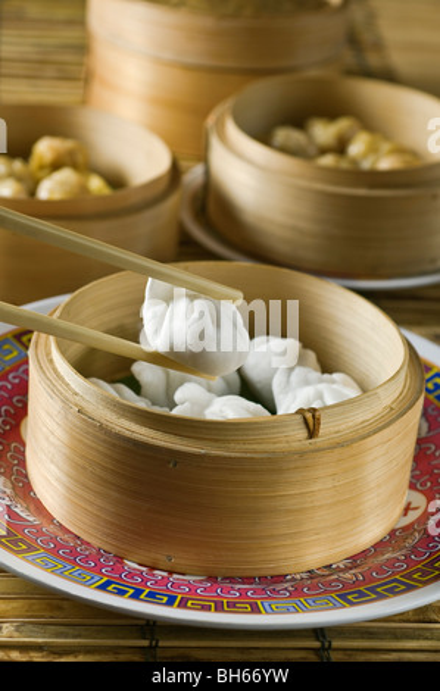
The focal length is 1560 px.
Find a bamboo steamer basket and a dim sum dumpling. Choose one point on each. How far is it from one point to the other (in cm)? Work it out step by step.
Bamboo steamer basket: pixel (227, 459), depth ≈ 58.9 cm
Dim sum dumpling: pixel (193, 328), depth ≈ 61.3 cm
Difference in the image plane ≈ 5.1 cm
Depth difference = 61.3 − 58.9 = 2.4 cm
Straight-line distance = √(difference in the image plane² + depth difference²) = √(5.1² + 2.4²) = 5.6 cm
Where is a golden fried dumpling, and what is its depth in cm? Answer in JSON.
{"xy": [56, 155], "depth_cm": 90.7}
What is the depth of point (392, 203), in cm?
87.7
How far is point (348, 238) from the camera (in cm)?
88.9
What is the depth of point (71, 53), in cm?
124.7
